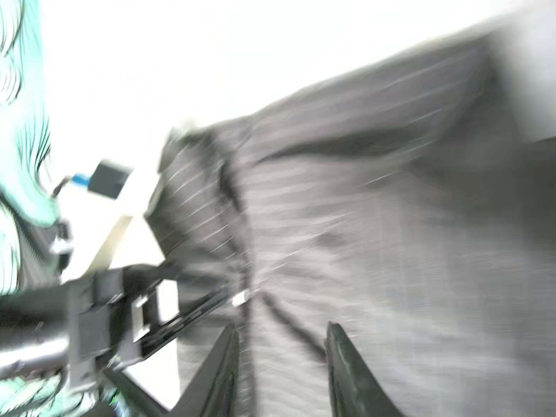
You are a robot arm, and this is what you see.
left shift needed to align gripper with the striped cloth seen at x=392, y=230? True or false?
False.

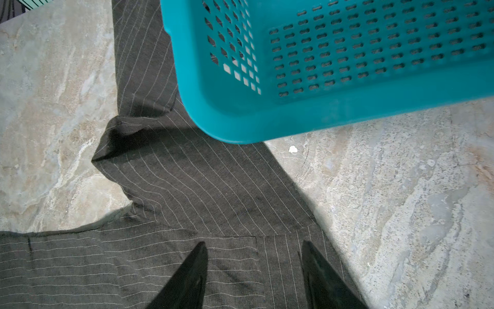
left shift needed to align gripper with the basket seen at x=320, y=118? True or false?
False.

